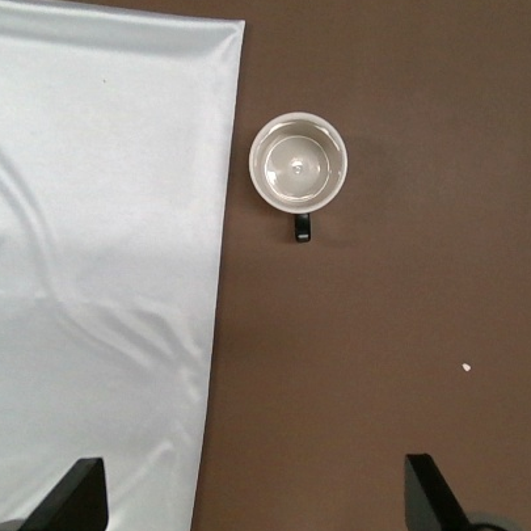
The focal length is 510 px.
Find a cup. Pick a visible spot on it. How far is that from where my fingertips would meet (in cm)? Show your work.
Where the fingertips would meet: at (256, 463), depth ~ 16.4 cm
Cup: at (296, 152), depth ~ 56.4 cm
Ahead = object depth - fingertip depth = 56.4 - 16.4 = 40.0 cm
Right of the fingertips ~ 1.8 cm
Down from the fingertips ~ -20.0 cm
Straight-line distance = sqrt(ahead**2 + right**2 + down**2) = sqrt(40.0**2 + 1.8**2 + (-20.0)**2) = 44.8 cm
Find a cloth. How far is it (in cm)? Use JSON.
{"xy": [49, 138], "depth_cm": 56.8}
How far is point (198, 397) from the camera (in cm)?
60.8
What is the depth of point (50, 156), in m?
0.571
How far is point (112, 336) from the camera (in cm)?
60.0
